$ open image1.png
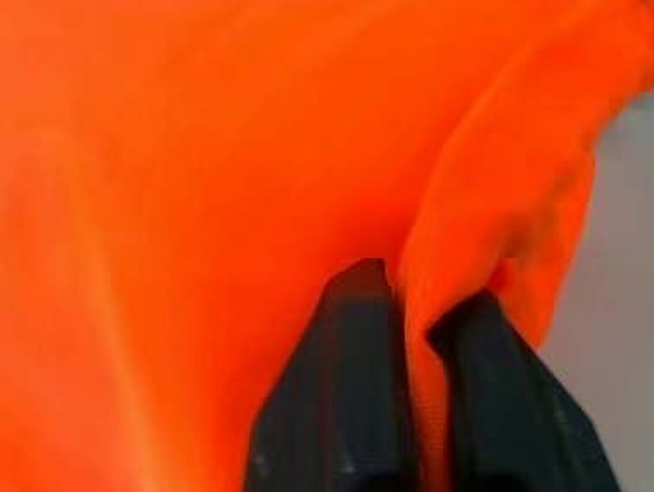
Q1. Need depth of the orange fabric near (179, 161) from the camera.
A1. Around 5.0 in.

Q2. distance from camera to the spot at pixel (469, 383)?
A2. Around 2.6 in.

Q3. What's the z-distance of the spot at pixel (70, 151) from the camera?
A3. Around 5.5 in.

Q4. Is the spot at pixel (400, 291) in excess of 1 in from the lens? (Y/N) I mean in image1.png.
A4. Y.

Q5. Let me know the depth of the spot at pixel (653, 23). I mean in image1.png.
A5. Around 4.3 in.

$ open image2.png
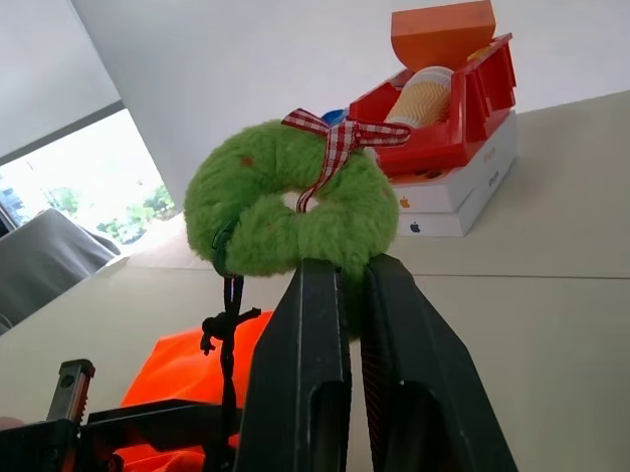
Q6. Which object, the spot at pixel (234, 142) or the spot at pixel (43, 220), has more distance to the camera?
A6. The spot at pixel (43, 220).

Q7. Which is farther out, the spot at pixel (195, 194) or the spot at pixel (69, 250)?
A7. The spot at pixel (69, 250).

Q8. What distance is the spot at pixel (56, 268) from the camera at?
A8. Around 41.5 in.

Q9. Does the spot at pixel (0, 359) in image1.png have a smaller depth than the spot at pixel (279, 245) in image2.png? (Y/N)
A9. N.

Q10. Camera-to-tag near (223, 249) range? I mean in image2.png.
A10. Around 4.1 in.

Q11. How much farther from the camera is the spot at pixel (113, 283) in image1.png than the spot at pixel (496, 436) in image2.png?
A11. 2.6 in.

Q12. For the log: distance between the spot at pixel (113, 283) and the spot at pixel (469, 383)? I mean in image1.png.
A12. Around 3.0 in.

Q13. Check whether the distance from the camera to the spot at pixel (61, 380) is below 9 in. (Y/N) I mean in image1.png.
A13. Y.

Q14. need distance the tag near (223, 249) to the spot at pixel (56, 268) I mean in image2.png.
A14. Around 46.0 in.

